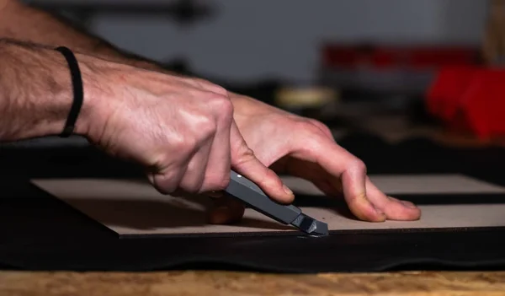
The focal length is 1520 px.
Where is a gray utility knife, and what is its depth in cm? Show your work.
Location: (273, 207)
Edge pixels: (230, 183), (326, 234)
Span in the image = √((326 − 230)² + (234 − 183)²) = 109 px
Actual span ≈ 8.1 cm
Depth = focal length × actual span / span in the image = 1520 × 8.1 / 109 = 113.0 cm
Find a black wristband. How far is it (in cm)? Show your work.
Location: (76, 91)
Edge pixels: (70, 50), (71, 133)
Span in the image = √((71 − 70)² + (133 − 50)²) = 83 px
Actual span ≈ 5.7 cm
Depth = focal length × actual span / span in the image = 1520 × 5.7 / 83 = 104.4 cm
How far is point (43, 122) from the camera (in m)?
1.044
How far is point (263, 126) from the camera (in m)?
1.262
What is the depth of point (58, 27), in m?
1.435
